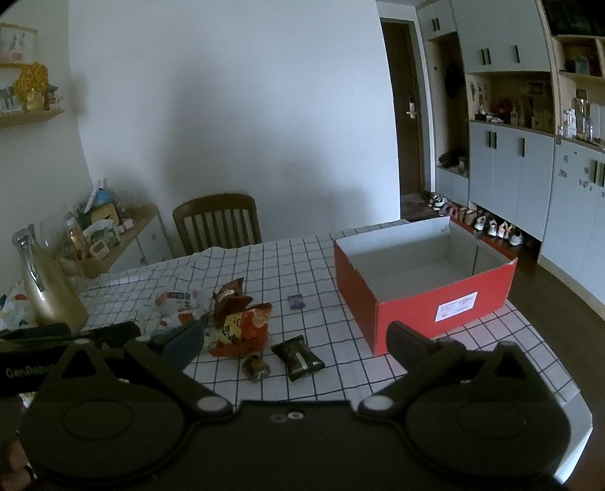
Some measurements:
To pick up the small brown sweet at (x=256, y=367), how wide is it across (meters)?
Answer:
0.038
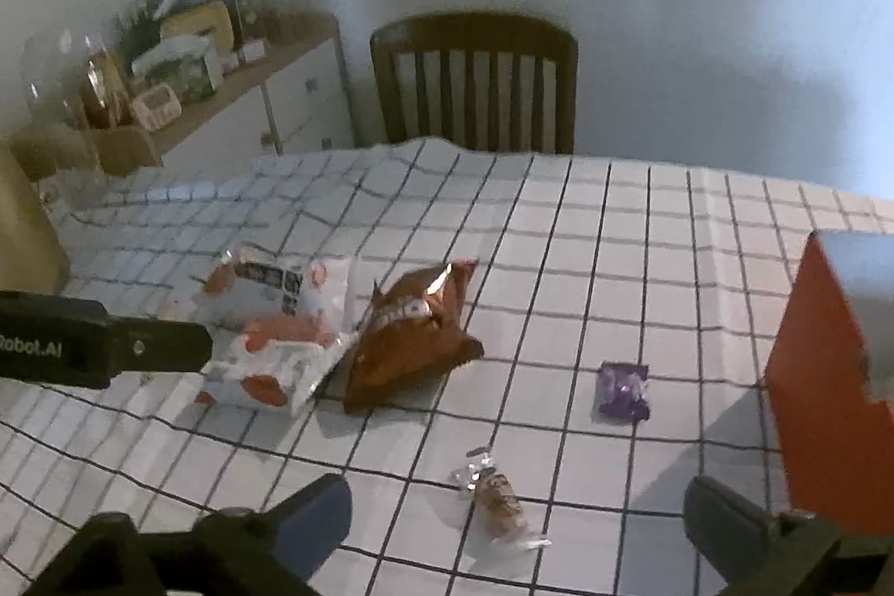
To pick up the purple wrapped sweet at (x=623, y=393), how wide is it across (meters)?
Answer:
0.031
